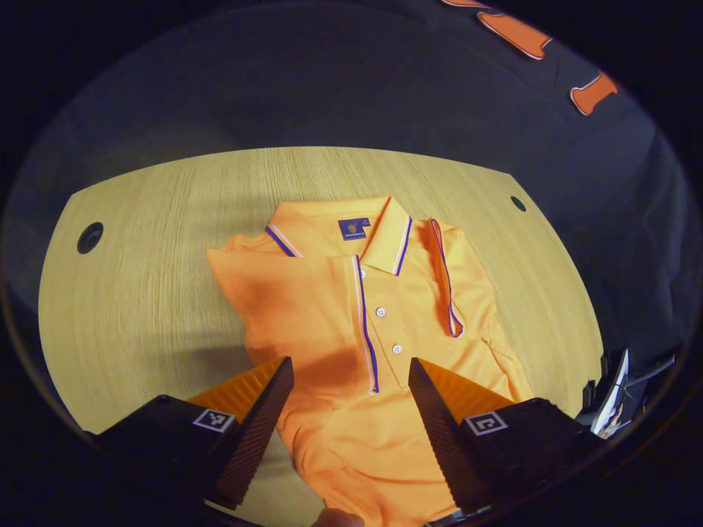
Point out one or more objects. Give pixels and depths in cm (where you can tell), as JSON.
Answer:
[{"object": "pale wood-grain worktop", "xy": [140, 293]}, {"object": "orange short-sleeved polo shirt", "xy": [352, 344], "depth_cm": 19.6}]

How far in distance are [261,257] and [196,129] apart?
26.3cm

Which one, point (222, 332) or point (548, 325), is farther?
point (548, 325)

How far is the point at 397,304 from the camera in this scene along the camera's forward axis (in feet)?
0.765

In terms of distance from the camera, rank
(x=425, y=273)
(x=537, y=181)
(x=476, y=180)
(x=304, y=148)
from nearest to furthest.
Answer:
(x=425, y=273), (x=304, y=148), (x=476, y=180), (x=537, y=181)

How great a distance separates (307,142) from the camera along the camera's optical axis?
333mm

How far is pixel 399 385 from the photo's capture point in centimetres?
19.2

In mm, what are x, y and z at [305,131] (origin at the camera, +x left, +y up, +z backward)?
(72, 237, -310)

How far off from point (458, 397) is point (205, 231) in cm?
27.7

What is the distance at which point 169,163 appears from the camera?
255 mm

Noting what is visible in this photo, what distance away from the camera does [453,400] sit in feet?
0.285

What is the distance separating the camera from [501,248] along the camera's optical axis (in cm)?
34.0

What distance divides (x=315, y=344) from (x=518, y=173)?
72.3cm

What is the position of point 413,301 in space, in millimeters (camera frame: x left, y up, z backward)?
(-66, -46, -241)

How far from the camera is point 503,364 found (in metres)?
0.223

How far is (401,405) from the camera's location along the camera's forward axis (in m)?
0.180

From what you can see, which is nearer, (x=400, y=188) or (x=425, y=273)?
(x=425, y=273)

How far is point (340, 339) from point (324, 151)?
0.324 m
